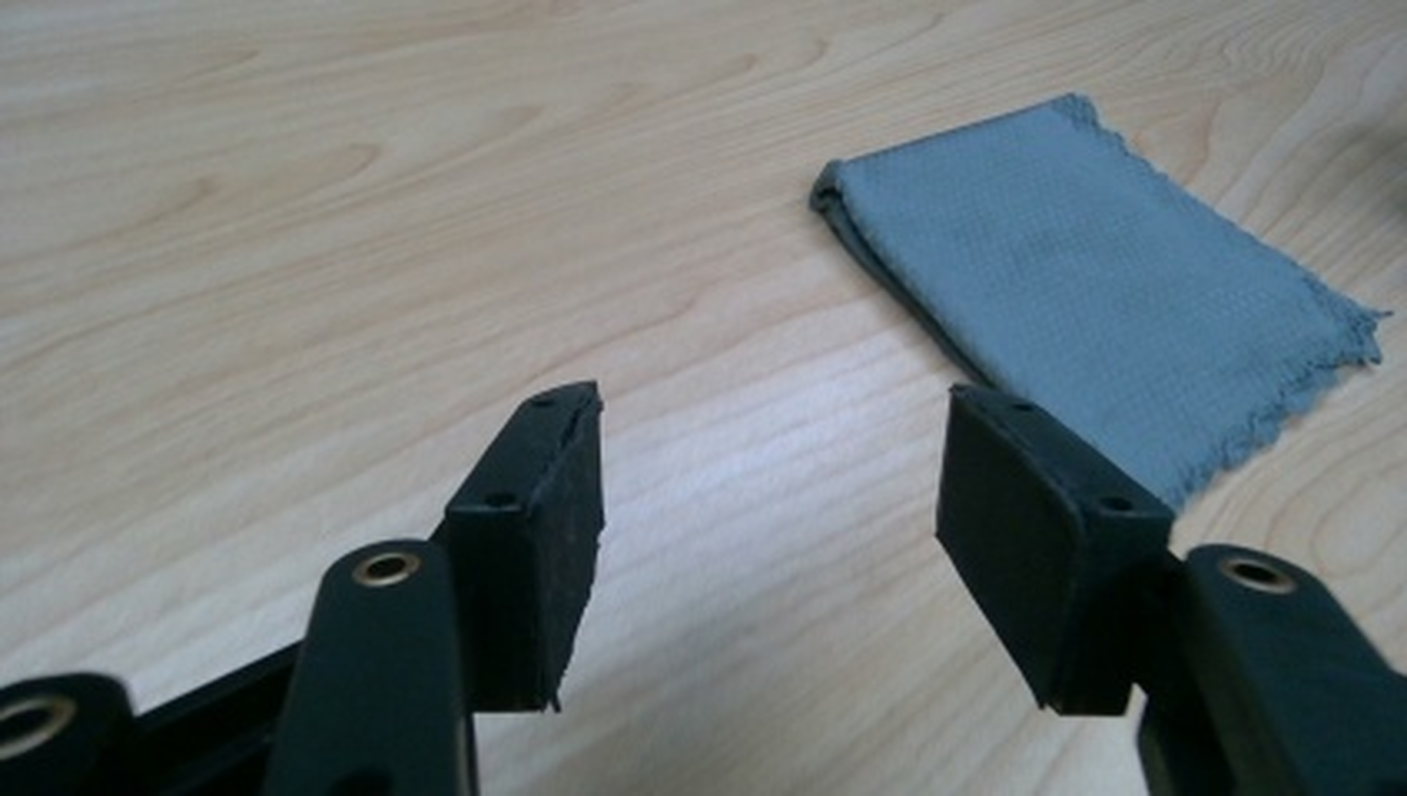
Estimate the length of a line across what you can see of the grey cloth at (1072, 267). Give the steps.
Real size ≈ 12.5 cm
Opposite edges: (908, 147), (1280, 419)
Apparent size = √((1280 - 908)² + (419 - 147)²) = 461 px
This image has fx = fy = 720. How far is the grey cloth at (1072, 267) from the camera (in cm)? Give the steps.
Distance from the camera = focal length × real size / apparent size = 720 × 12.5 / 461 = 19.5 cm
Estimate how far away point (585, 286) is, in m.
0.181
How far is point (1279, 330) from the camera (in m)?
0.198
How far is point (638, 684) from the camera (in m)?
0.125
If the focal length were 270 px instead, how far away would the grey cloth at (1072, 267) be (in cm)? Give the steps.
Distance from the camera = focal length × real size / apparent size = 270 × 12.5 / 461 = 7.3 cm
